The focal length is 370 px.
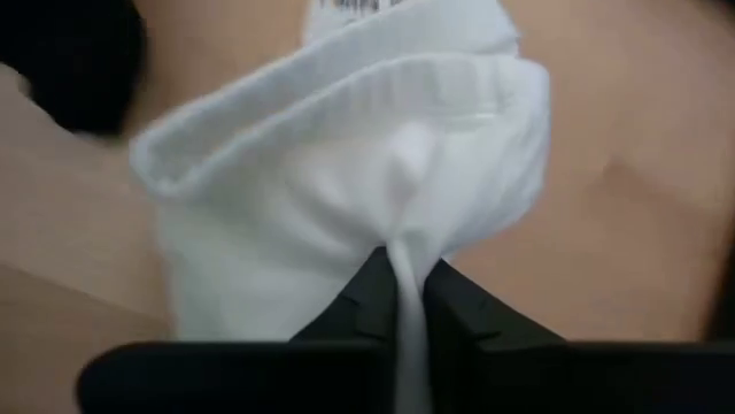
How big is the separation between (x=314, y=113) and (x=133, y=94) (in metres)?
0.065

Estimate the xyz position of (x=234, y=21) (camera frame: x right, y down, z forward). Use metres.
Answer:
(-0.050, -0.073, 0.145)

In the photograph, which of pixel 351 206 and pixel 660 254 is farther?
pixel 660 254

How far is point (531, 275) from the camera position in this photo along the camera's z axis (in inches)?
6.59

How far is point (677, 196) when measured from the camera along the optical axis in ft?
0.618

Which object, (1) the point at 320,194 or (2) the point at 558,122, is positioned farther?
(2) the point at 558,122

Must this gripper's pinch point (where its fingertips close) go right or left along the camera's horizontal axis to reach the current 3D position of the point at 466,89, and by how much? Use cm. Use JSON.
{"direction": "right", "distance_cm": 2.7}

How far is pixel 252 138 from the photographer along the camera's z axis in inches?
5.13

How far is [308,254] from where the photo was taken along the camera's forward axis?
0.407 ft

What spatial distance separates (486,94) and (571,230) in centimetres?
8.1

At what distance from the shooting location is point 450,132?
5.34 inches

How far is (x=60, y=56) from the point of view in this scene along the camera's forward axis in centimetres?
11.9

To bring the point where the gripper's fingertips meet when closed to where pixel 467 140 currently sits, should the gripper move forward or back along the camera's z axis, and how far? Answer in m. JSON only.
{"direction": "forward", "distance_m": 0.025}

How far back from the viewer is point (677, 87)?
192 millimetres

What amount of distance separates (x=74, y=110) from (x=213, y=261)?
2.58 inches

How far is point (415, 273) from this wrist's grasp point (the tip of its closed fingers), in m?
0.016

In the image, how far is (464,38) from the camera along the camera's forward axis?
0.476ft

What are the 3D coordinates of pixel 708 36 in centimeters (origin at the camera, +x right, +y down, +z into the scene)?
(18.2, -9.2, 19.8)

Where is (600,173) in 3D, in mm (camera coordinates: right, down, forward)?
(113, -17, 178)

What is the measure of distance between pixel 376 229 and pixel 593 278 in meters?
0.122

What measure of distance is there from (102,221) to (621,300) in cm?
22.4

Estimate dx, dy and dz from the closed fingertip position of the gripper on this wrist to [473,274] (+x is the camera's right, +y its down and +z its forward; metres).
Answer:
(0.036, 0.009, 0.052)

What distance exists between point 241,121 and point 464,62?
0.084 meters

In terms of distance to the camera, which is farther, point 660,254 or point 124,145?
point 660,254

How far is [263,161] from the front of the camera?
13.0 centimetres
